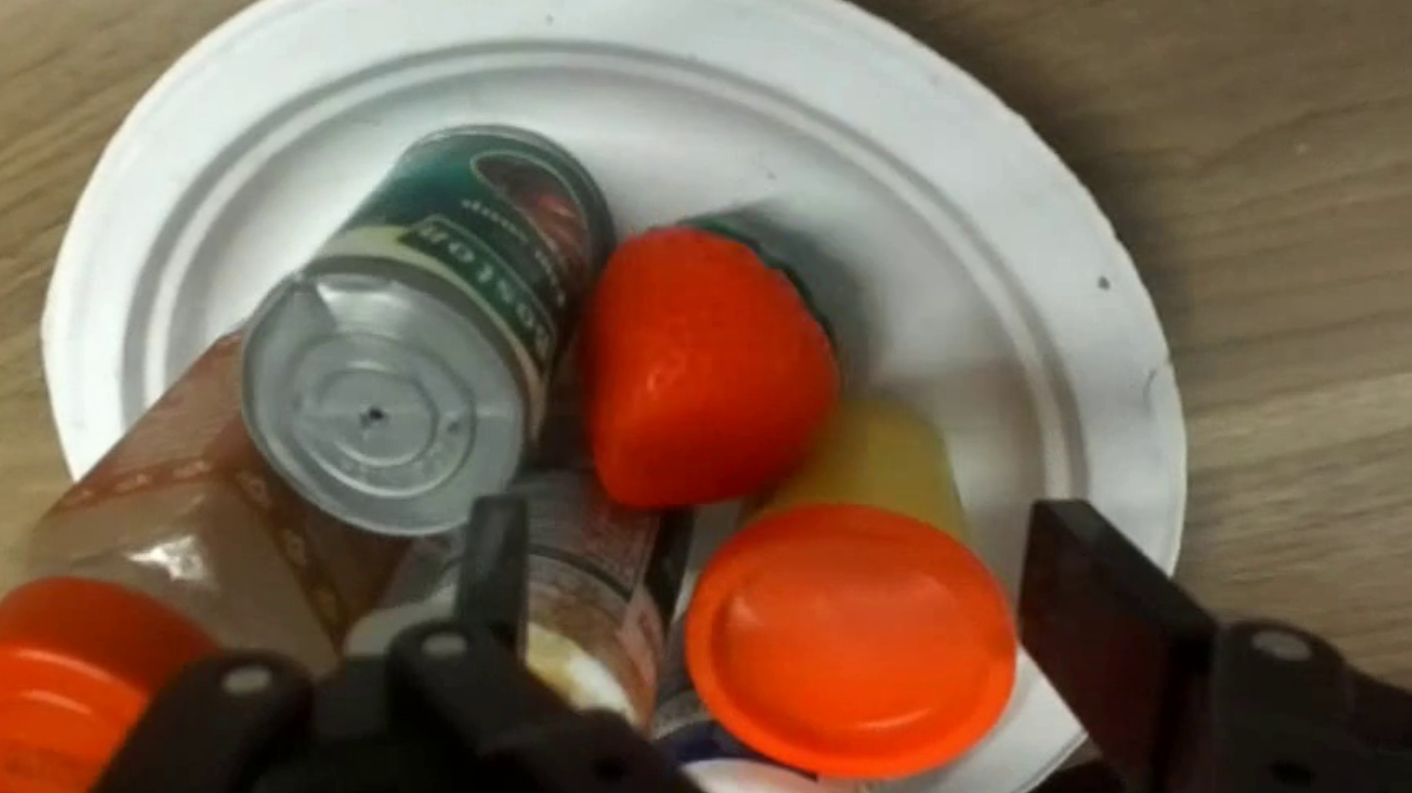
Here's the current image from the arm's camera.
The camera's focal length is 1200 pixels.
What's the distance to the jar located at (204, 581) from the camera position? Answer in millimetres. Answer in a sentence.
Looking through the camera, the jar located at (204, 581) is about 163 mm away.

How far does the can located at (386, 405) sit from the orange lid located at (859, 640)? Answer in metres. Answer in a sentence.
The orange lid located at (859, 640) and the can located at (386, 405) are 0.081 m apart.

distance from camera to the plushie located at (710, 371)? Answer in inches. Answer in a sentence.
The distance between the lens and the plushie located at (710, 371) is 7.1 in.

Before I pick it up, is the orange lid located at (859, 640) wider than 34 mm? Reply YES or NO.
YES

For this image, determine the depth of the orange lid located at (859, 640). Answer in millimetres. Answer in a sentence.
The distance between the lens and the orange lid located at (859, 640) is 185 mm.

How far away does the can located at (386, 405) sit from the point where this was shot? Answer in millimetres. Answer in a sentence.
The camera is separated from the can located at (386, 405) by 168 mm.

